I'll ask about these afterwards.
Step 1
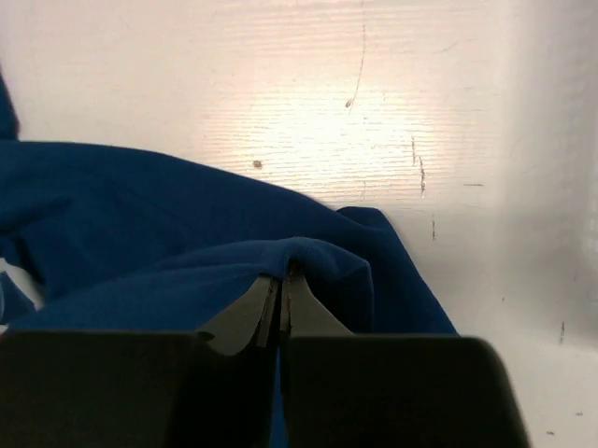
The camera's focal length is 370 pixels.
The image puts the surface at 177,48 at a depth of 25.5 cm.
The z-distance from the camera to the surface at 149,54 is 25.9 cm.
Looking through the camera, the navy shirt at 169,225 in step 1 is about 26.4 cm away.
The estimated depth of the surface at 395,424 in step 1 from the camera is 2.9 cm.
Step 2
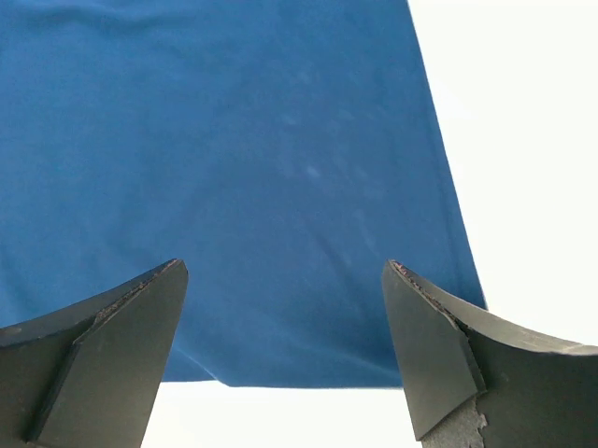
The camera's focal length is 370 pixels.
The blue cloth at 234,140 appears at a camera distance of 29.0 cm.
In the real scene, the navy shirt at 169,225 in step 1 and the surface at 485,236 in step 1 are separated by 21.6 cm, point to point.
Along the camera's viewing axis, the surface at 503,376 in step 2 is 6.3 cm out.
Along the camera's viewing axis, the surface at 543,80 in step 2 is 21.5 cm out.
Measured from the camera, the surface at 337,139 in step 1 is 24.3 cm away.
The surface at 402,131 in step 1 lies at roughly 23.6 cm from the camera.
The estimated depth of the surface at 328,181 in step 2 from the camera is 26.4 cm.
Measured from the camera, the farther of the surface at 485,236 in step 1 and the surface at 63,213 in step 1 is the surface at 63,213 in step 1.
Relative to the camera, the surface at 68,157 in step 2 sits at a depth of 35.7 cm.
